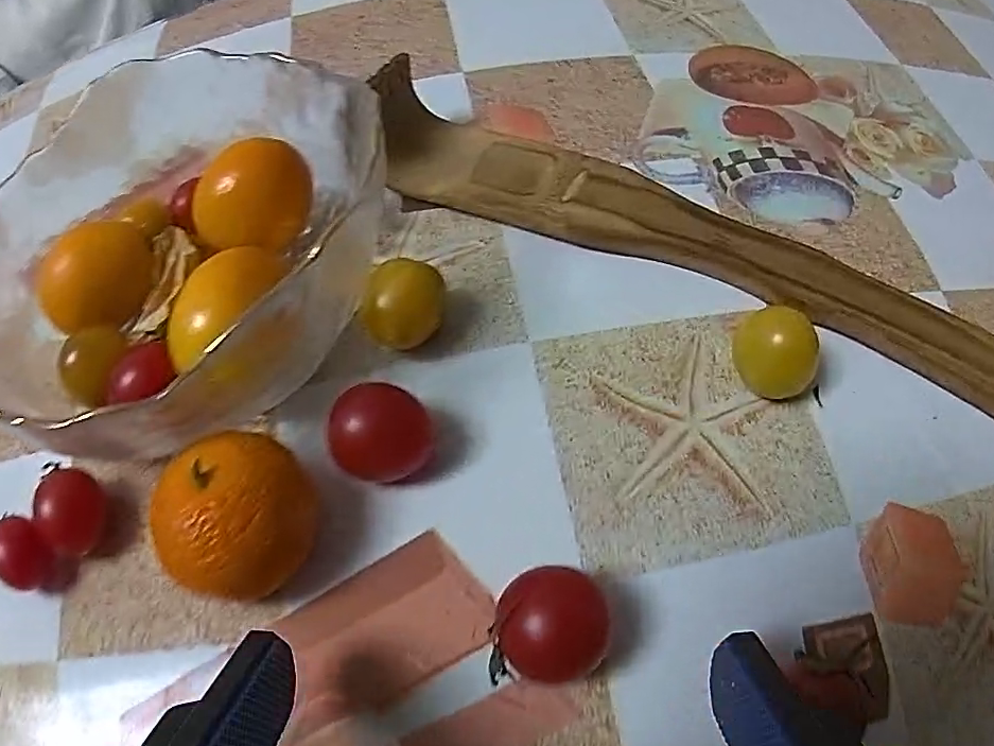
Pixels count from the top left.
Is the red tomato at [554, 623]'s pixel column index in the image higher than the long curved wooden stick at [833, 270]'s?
no
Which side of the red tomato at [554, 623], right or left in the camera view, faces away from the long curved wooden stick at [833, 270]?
left
